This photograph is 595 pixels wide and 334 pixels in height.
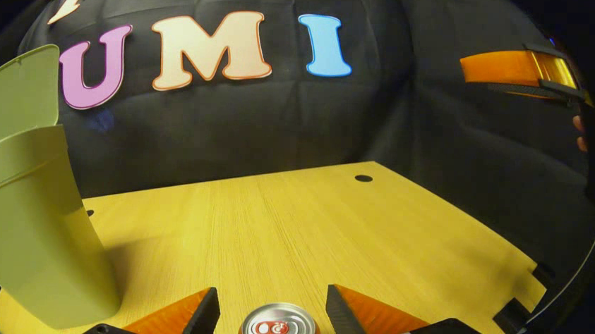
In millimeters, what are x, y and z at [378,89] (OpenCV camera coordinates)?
(290, -318, 723)

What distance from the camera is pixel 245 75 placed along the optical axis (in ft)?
1.961

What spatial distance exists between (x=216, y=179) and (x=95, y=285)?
0.546m

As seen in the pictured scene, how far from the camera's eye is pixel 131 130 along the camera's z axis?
0.533m

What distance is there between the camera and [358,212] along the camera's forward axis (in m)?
0.445

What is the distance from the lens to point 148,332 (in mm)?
58

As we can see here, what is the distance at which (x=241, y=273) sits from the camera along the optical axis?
27.8 cm

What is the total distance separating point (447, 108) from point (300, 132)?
0.554 metres

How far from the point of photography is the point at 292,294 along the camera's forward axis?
0.242 m

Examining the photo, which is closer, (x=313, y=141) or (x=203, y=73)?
(x=203, y=73)

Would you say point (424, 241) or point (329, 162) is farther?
point (329, 162)

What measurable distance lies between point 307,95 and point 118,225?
66.4 centimetres

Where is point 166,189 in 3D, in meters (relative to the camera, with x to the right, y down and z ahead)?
(-0.390, 0.067, 0.591)

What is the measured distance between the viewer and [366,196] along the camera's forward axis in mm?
516

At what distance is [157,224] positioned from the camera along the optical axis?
39.7cm

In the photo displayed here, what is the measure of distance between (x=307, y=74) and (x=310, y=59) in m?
0.059

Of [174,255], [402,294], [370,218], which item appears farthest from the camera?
[370,218]
